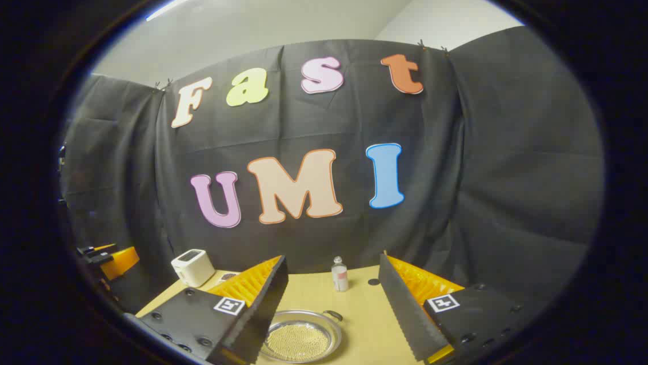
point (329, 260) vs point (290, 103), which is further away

Point (329, 260)

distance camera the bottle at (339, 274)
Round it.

63 centimetres

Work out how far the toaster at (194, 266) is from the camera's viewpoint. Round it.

65 centimetres

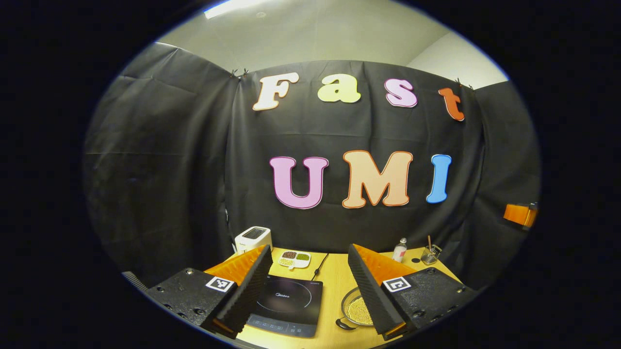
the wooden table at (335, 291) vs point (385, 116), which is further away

Point (385, 116)

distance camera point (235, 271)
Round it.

8 centimetres

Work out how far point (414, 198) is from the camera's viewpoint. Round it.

65 centimetres

